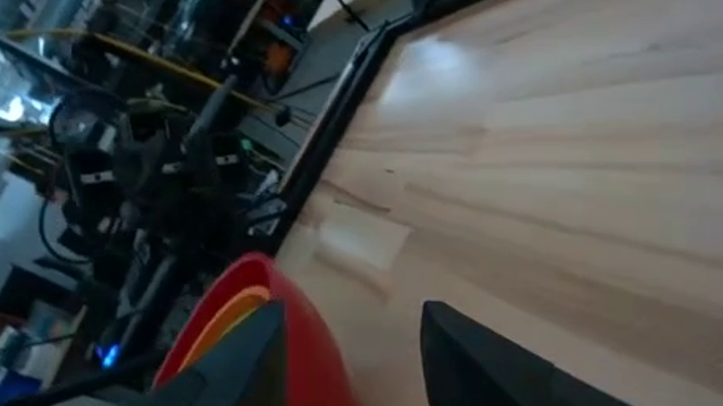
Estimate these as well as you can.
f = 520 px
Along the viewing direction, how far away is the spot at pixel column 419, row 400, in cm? Roughly 31.5 cm.
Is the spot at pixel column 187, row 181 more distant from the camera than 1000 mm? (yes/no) No
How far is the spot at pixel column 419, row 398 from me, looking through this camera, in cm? Its depth is about 31.6 cm.
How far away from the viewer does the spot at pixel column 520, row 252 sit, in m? The depth is 0.312 m.
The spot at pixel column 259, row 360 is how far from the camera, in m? That's 0.072 m.
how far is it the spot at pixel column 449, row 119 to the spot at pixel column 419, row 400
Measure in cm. I get 25.8 cm.
